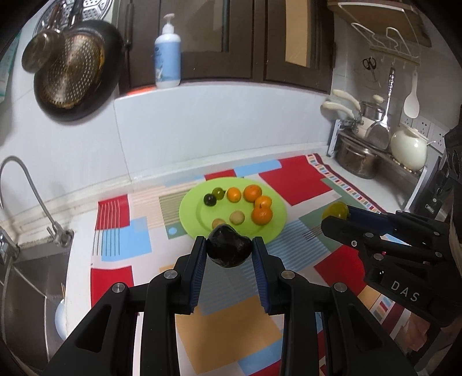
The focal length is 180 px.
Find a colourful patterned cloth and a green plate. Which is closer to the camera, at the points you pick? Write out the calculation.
Colourful patterned cloth: at (228, 336), depth ≈ 18.1 cm
Green plate: at (196, 216), depth ≈ 34.8 cm
Depths: 18.1 < 34.8
Closer to the camera: colourful patterned cloth
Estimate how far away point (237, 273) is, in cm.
26.2
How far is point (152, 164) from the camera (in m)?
0.400
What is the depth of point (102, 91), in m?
0.230
